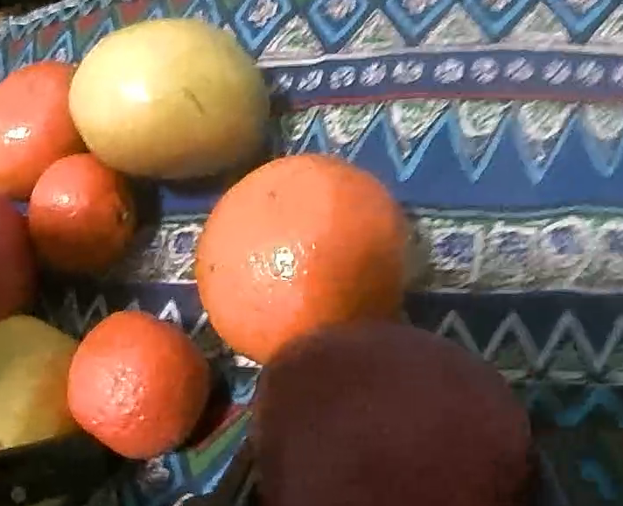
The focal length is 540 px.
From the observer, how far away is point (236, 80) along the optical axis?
18.5 cm

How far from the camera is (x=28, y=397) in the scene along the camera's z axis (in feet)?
0.50

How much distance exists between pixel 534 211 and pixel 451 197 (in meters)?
0.03

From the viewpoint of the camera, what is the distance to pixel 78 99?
19.1 cm

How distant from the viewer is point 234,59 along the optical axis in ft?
0.61

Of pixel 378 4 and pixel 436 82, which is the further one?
pixel 378 4

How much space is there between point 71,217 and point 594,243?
18.6 centimetres

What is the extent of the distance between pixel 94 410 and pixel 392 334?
0.328 feet

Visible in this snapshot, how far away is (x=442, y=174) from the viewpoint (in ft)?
0.62

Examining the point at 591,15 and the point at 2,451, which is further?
the point at 591,15

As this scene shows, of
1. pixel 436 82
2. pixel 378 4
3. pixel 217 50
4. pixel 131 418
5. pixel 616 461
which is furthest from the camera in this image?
pixel 378 4

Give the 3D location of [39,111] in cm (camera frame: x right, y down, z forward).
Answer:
(-12.0, -6.3, 20.9)

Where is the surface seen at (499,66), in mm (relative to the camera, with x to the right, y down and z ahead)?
(71, -76, 197)

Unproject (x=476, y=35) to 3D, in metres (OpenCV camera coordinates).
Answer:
(0.065, -0.092, 0.205)

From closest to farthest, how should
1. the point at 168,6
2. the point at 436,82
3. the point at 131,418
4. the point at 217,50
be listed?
the point at 131,418 → the point at 217,50 → the point at 436,82 → the point at 168,6

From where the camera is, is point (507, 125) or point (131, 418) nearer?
point (131, 418)

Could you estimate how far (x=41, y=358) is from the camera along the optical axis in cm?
16.2

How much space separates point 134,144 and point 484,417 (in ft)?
0.48

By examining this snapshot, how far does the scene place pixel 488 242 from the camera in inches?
6.77

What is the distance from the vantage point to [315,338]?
0.352 ft

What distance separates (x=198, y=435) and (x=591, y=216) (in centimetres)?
15.2

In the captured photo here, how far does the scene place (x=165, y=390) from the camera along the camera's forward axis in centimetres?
15.3

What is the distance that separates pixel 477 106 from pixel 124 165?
133 mm
